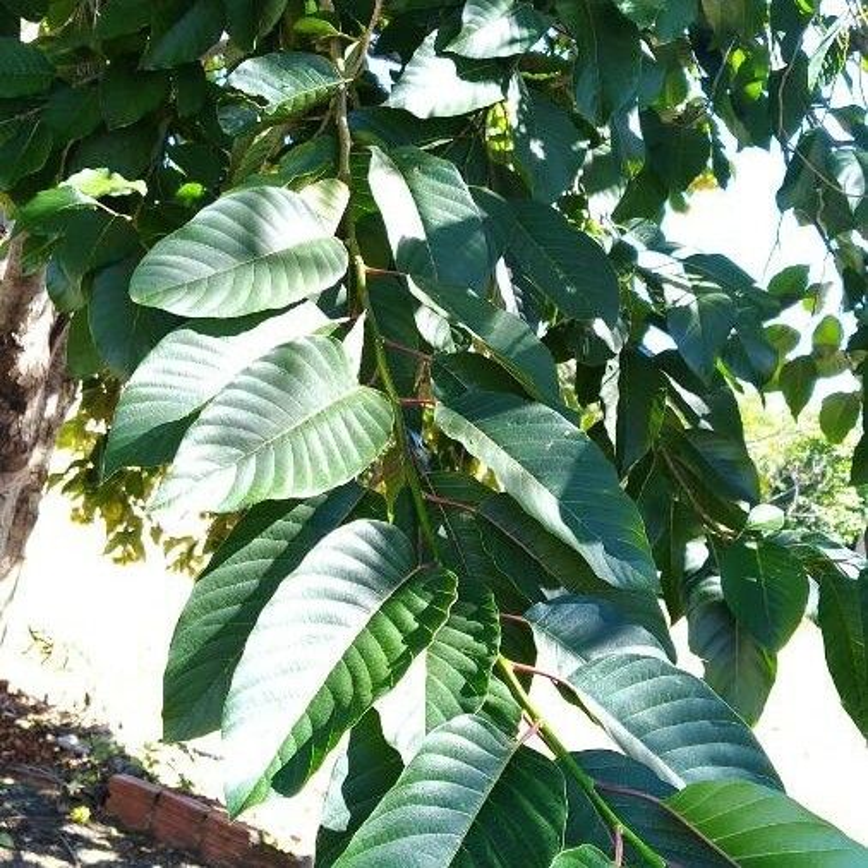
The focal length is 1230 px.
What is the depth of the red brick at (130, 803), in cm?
375.8
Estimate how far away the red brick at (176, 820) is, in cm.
367.3
